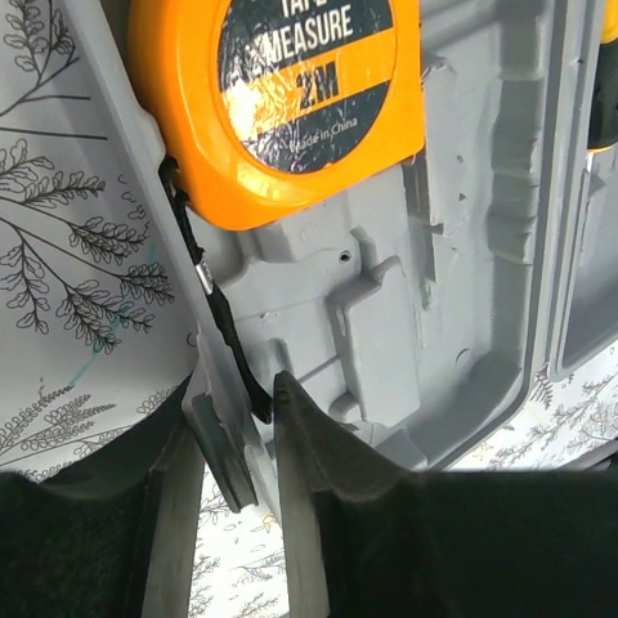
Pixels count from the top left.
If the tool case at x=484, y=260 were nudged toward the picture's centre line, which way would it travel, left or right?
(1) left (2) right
1
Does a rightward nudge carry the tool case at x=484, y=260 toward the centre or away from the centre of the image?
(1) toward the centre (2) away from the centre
2
